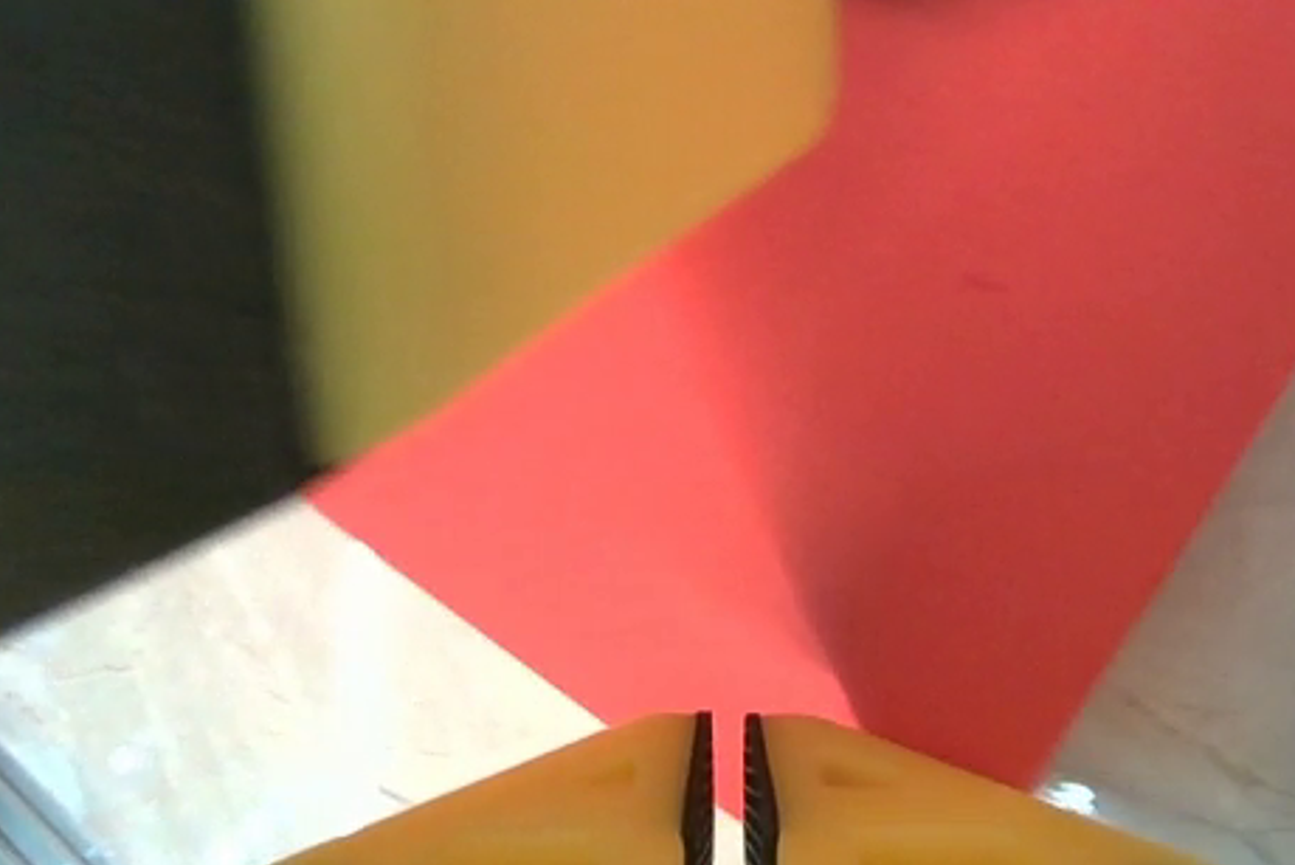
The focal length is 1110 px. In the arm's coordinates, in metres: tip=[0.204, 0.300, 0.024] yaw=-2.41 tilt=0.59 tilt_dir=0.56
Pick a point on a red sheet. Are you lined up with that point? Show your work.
Red sheet: pixel (882, 452)
Where the gripper would land: (810, 678)
Error right in the image: about 0.006 m
Error up in the image: about 0.025 m
Image right, in the arm's axes = (cos(yaw), sin(yaw)) = (cos(-2.41), sin(-2.41)) = (-0.744, -0.668)
Image up, in the arm's axes = (-sin(yaw), cos(yaw)) = (0.668, -0.744)
Move = error right * image right + error up * image up = 0.006 * (-0.744, -0.668) + 0.025 * (0.668, -0.744) = (0.012, -0.023) m
Target = tip + move = (0.204, 0.300) + (0.012, -0.023) = (0.216, 0.277) m
Length of the move = sqrt(0.012^2 + (-0.023)^2) = 0.026 m
Lined up (within 0.02 m)? 0.026 >= 0.02, so no
